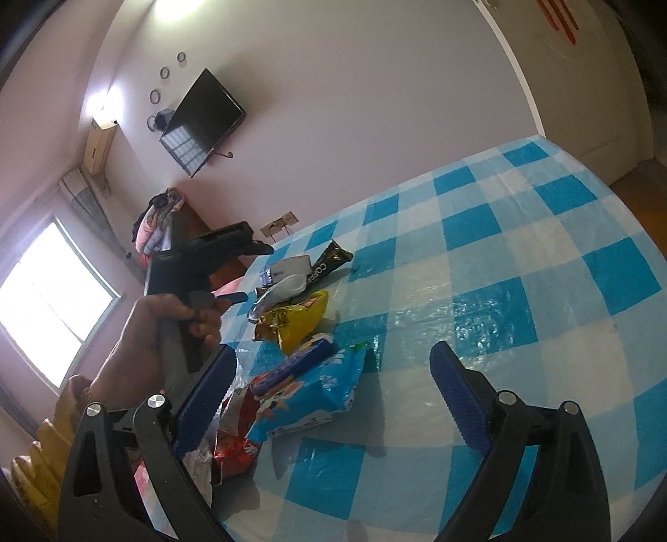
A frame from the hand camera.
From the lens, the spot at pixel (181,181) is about 172 cm away.
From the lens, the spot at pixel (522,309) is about 14 cm away.
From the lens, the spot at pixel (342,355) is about 17 cm away.
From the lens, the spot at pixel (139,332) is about 16 cm away.
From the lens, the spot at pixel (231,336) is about 36 cm away.
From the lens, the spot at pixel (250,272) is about 51 cm away.
